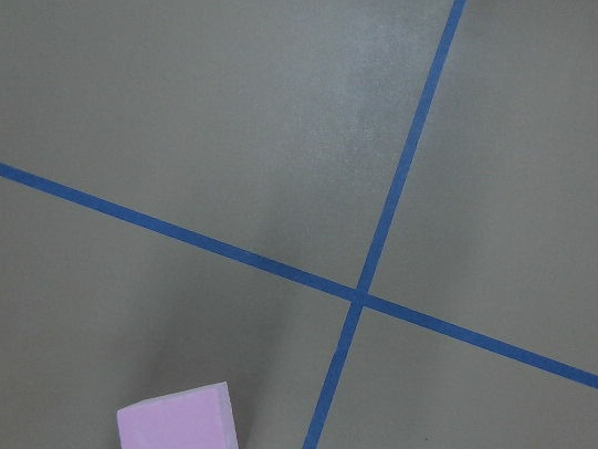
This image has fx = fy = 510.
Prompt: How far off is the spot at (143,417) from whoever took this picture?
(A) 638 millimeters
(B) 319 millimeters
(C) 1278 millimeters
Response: B

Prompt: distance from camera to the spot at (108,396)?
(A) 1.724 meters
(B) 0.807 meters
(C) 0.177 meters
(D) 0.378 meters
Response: D

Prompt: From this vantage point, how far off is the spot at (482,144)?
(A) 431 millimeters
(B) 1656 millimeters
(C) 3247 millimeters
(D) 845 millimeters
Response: A

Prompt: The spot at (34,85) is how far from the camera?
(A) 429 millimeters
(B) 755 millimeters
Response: A

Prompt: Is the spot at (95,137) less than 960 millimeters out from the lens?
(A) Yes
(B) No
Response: A

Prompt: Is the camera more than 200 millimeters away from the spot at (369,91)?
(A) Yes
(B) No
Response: A

